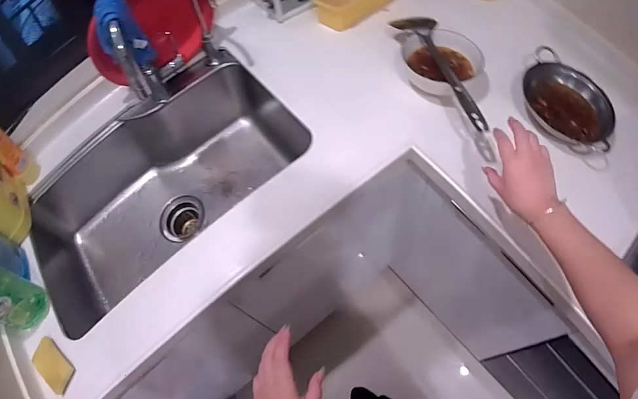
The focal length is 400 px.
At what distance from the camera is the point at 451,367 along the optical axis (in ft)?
4.183

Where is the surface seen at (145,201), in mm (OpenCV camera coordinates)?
(-427, -3, 919)

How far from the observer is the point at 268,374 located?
429 mm

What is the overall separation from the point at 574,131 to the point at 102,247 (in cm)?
107.8

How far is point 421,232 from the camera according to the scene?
95.8 centimetres

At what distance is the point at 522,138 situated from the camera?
1.578 ft

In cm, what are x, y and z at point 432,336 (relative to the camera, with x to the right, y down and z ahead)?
(39.4, 48.5, 131.8)

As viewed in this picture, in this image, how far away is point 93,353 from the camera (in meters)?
0.566

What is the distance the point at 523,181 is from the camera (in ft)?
1.506

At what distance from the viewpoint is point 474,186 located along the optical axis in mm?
641

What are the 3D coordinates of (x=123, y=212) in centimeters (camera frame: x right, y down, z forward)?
(-48.9, 2.1, 91.2)

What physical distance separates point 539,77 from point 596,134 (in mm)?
168

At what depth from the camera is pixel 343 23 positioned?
837mm

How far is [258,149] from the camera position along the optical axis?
3.134 feet
